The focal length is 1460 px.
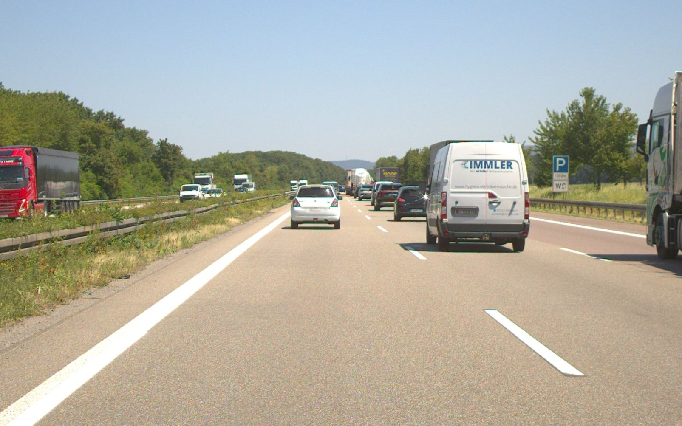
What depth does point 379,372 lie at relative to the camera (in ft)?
39.0

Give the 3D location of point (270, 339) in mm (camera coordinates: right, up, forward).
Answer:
(-696, -1235, 14323)

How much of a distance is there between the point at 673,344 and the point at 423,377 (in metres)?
3.70

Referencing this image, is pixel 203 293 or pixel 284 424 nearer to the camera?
pixel 284 424

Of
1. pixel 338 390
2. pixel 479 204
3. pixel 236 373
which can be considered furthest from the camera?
pixel 479 204

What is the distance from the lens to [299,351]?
43.9 ft

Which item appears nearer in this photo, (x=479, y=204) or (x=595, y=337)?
(x=595, y=337)

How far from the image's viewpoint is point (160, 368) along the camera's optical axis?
473 inches

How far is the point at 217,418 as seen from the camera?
9.49 metres

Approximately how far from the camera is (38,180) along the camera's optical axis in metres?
77.4

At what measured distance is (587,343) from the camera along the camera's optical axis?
14.3 m

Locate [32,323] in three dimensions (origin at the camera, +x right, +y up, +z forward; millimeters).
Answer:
(-3420, -1221, 16139)

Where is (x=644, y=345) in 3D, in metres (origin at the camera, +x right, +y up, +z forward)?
(2.98, -1.29, 14.28)

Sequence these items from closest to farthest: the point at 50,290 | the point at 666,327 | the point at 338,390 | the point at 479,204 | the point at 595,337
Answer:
the point at 338,390 → the point at 595,337 → the point at 666,327 → the point at 50,290 → the point at 479,204

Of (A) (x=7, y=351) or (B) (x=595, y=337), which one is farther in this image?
(B) (x=595, y=337)

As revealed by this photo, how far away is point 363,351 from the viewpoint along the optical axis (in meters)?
13.4

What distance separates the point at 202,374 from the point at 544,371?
2822mm

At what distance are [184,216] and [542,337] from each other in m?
27.4

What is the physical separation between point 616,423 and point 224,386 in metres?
3.05

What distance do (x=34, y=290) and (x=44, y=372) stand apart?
22.6 ft

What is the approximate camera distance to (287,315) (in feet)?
55.6

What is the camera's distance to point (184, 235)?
37.7 meters

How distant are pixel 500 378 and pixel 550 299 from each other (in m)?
8.16
